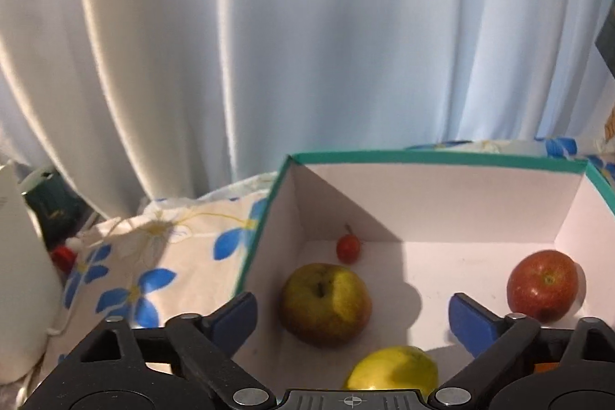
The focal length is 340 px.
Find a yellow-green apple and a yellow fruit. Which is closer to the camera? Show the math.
Yellow-green apple: at (325, 304), depth ≈ 23.0 cm
Yellow fruit: at (392, 368), depth ≈ 19.0 cm
Compare the depths: 19.0 < 23.0
Answer: yellow fruit
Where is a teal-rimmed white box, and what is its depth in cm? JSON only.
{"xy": [442, 159], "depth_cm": 27.8}
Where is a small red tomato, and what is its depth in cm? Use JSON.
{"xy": [348, 247], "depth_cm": 32.2}
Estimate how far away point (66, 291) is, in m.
0.30
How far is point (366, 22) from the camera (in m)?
0.36
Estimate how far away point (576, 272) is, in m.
0.24
